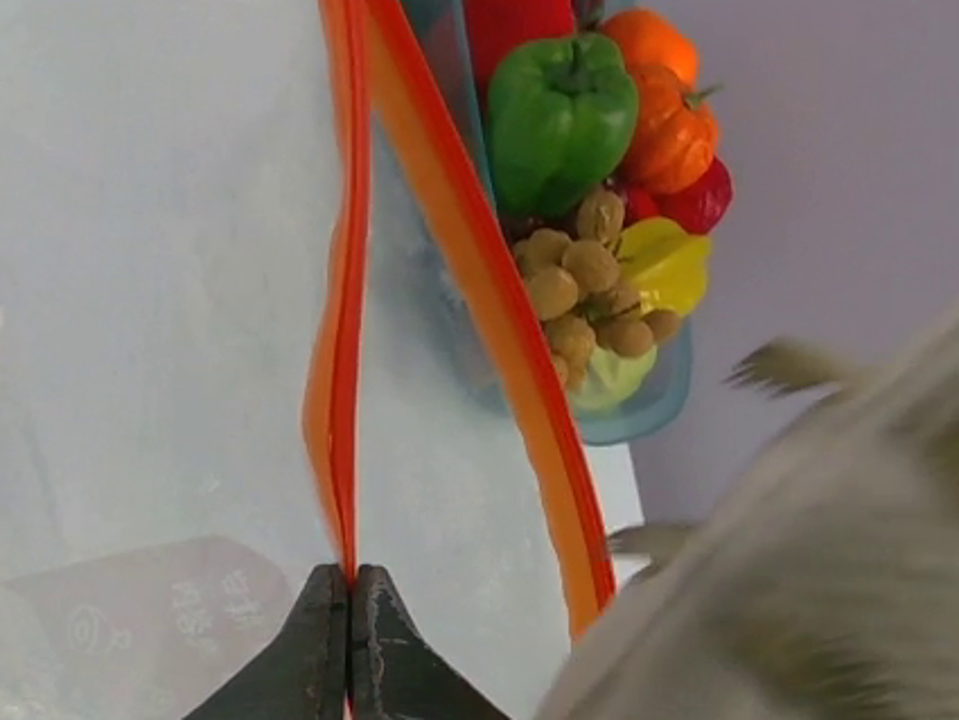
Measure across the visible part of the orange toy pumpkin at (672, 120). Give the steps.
True size ≈ 7.0 cm
Edges: (664, 192), (677, 77)
Size in the image = √((677 − 664)² + (192 − 77)²) = 116 px
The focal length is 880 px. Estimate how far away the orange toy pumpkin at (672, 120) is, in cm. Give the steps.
Depth = focal length × true size ÷ size in the image = 880 × 7.0 ÷ 116 = 53.1 cm
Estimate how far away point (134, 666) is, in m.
0.37
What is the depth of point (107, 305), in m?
0.37
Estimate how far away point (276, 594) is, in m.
0.43
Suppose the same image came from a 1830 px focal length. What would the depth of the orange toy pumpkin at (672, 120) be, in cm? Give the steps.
Depth = focal length × true size ÷ size in the image = 1830 × 7.0 ÷ 116 = 110.4 cm
